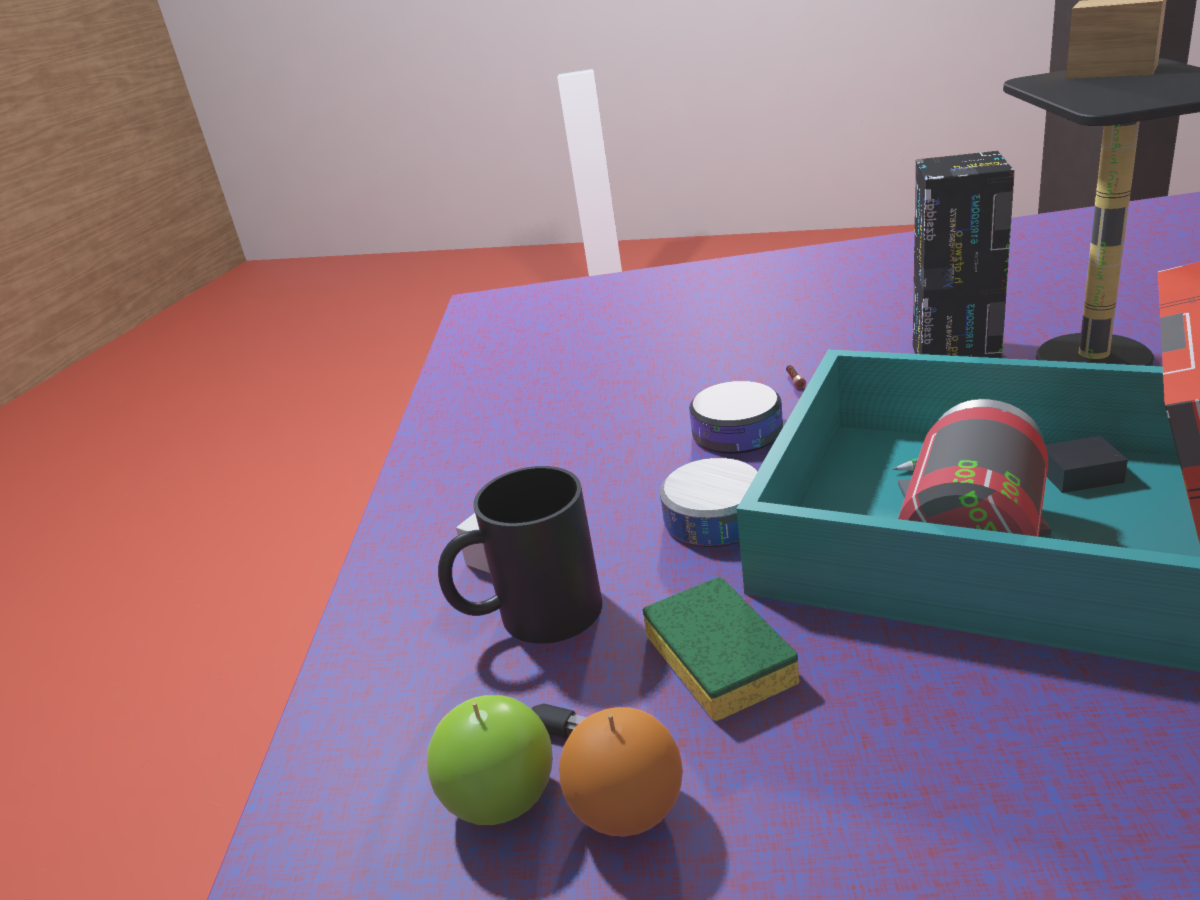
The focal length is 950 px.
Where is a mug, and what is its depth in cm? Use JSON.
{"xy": [532, 555], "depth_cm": 63.7}
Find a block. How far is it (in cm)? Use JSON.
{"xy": [1085, 464], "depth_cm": 72.7}
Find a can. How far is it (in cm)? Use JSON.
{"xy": [705, 501], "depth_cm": 73.9}
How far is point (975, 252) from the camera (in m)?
0.870
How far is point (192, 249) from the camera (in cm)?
464.8
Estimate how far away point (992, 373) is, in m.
0.785
